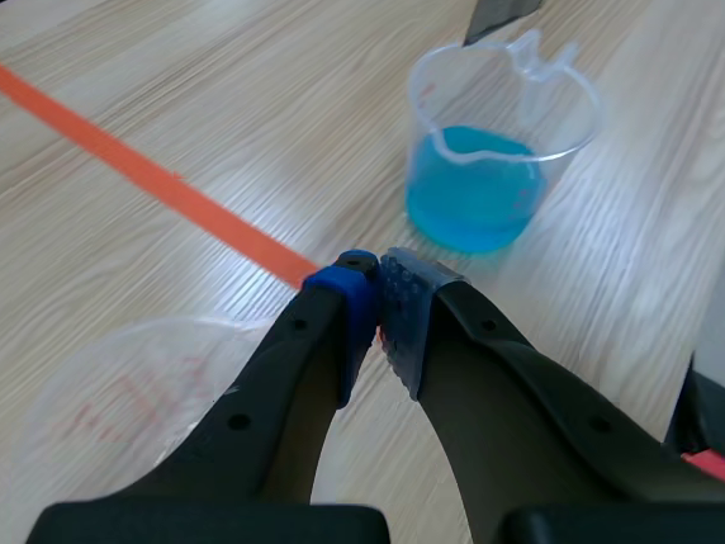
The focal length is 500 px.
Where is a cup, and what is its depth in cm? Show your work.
Position in the image: (506, 116)
Edges: (503, 43), (503, 245)
Apparent size = 245 - 43 = 202 px
True size: about 10.9 cm
Distance from the camera = focal length * true size / apparent size = 500 * 10.9 / 202 = 27.0 cm
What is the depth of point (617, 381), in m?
0.246
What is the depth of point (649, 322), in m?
0.265
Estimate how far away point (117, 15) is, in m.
0.437
